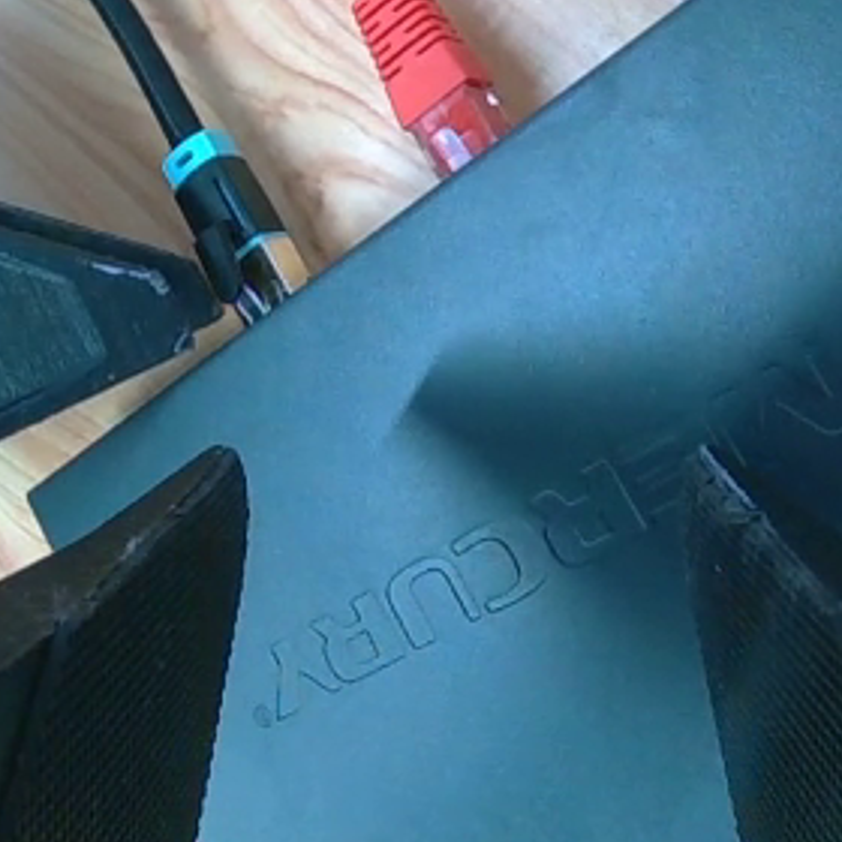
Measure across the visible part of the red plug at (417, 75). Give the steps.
Actual size ~ 1.3 cm
Opposite edges: (389, 95), (463, 45)
Size in the image = sqrt((463 - 389)**2 + (95 - 45)**2) = 89 px
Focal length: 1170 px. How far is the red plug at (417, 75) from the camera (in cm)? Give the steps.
Distance from the camera = focal length * actual size / size in the image = 1170 * 1.3 / 89 = 17.1 cm
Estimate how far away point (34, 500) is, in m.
0.20
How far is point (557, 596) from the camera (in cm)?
16.1
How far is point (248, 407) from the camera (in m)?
0.18
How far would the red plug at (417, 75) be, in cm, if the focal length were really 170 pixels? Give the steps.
Distance from the camera = focal length * actual size / size in the image = 170 * 1.3 / 89 = 2.5 cm
